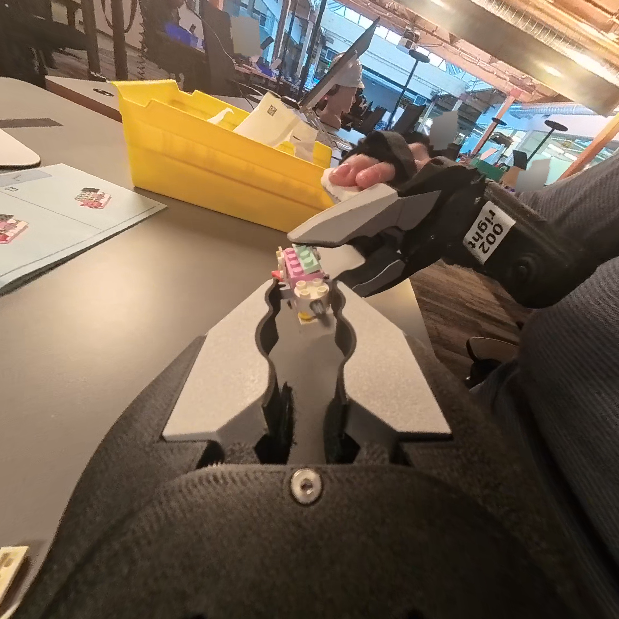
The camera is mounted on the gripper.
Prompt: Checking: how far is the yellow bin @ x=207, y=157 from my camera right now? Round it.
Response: 12 inches

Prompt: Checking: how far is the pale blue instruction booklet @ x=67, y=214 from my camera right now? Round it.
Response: 10 inches

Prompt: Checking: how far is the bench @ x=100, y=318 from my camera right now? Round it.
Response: 7 inches

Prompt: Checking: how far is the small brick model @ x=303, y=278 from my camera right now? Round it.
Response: 5 inches

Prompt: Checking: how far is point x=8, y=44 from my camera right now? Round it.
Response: 61 inches

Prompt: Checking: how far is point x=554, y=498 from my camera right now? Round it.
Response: 7 inches

